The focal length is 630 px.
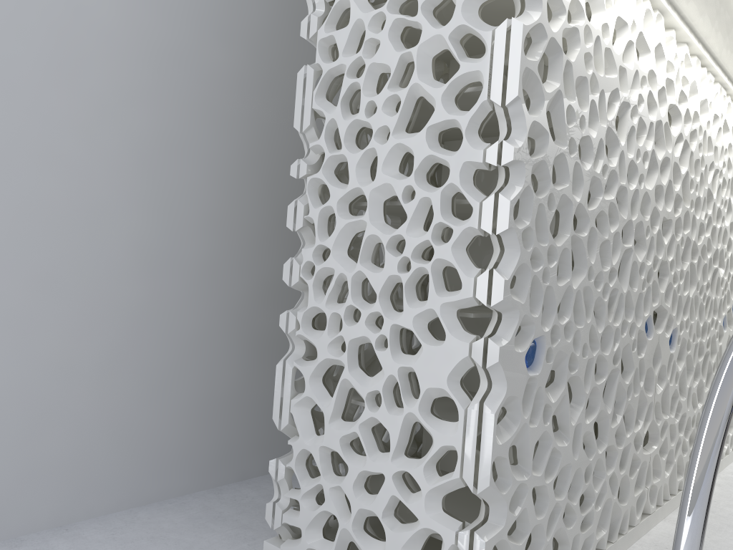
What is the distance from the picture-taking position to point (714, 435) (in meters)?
1.40

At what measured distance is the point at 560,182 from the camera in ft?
9.26

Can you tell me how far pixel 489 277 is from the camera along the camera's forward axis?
8.35ft

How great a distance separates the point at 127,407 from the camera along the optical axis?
373 centimetres

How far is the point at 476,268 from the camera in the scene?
2.56 metres

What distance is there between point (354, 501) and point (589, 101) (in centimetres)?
212

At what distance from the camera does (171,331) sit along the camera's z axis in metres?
3.92

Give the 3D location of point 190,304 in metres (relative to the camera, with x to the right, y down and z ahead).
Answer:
(-1.11, 0.19, 4.02)

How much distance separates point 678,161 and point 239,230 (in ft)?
9.46

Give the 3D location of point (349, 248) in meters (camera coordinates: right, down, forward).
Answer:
(-0.08, -0.13, 3.09)

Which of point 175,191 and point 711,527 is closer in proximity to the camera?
point 175,191

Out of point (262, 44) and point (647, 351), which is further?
point (262, 44)

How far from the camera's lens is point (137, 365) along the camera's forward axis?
376 centimetres

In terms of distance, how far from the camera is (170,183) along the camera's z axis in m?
3.86

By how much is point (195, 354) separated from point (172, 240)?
29.4 inches

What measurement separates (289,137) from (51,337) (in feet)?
6.89

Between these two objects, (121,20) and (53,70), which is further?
(121,20)

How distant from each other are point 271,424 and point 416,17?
2998mm

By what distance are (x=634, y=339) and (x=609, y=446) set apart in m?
0.62

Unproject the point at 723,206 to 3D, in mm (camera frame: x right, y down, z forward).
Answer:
(2837, -544, 5048)

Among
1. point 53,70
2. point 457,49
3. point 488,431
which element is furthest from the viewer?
point 53,70

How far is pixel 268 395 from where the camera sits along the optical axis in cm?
455

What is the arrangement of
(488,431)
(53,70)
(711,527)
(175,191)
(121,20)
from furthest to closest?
(711,527)
(175,191)
(121,20)
(53,70)
(488,431)
